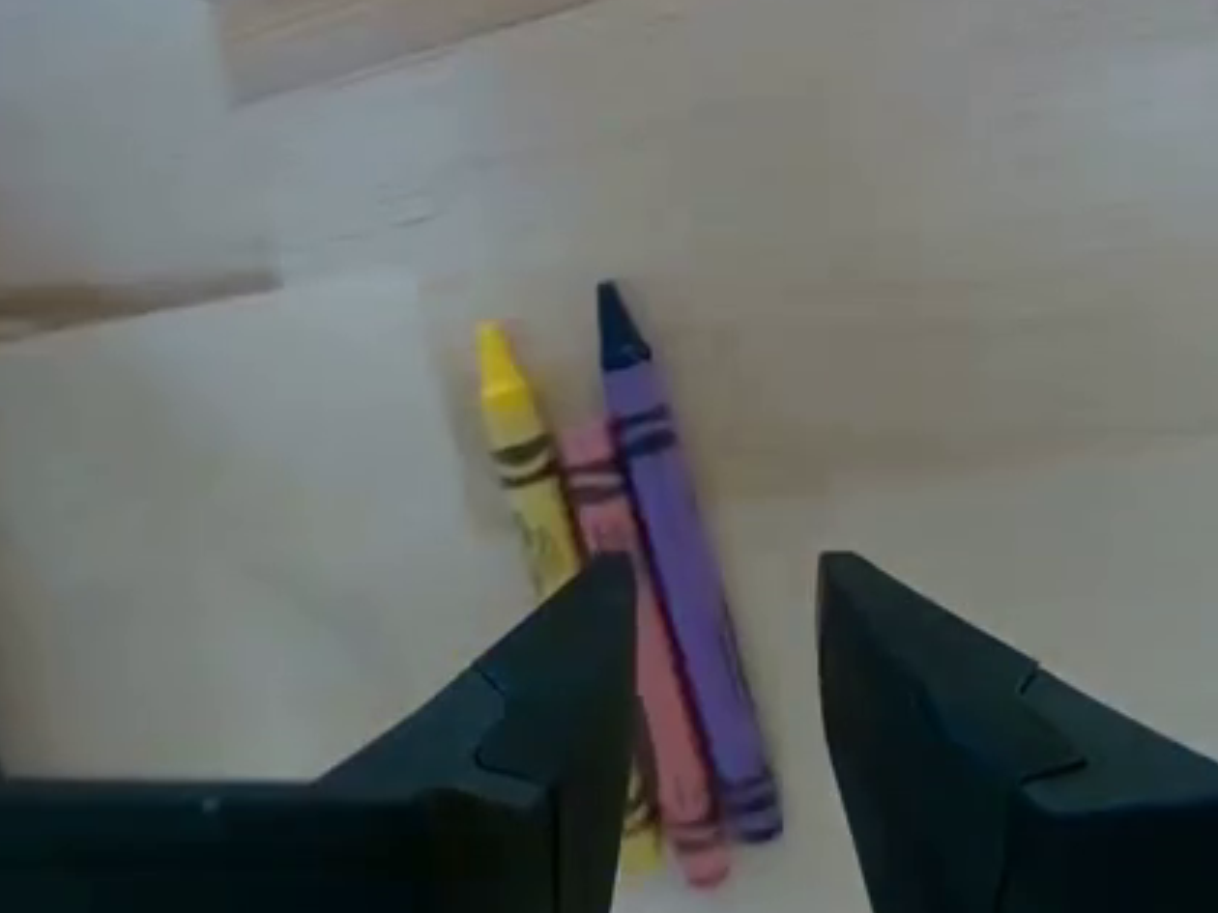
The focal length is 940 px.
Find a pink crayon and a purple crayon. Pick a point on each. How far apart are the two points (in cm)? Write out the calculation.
Pink crayon: pixel (595, 482), depth ≈ 14.8 cm
Purple crayon: pixel (685, 563), depth ≈ 14.8 cm
Offset across the image ≈ 1.9 cm
Depth offset = 14.8 - 14.8 = 0.0 cm
Straight-line distance = √(offset across the image² + depth offset²) = √(1.9² + 0.0²) = 1.9 cm
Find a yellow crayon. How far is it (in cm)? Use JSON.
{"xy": [511, 413], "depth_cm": 14.7}
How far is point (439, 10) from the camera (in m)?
0.14
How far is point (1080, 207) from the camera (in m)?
0.13
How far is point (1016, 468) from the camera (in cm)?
14.1
